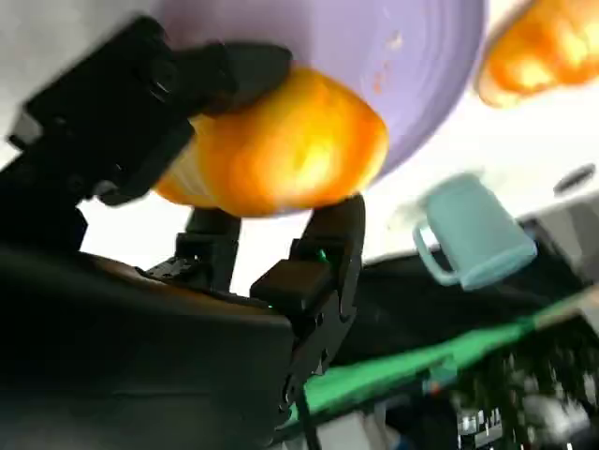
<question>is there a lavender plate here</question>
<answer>Yes.</answer>
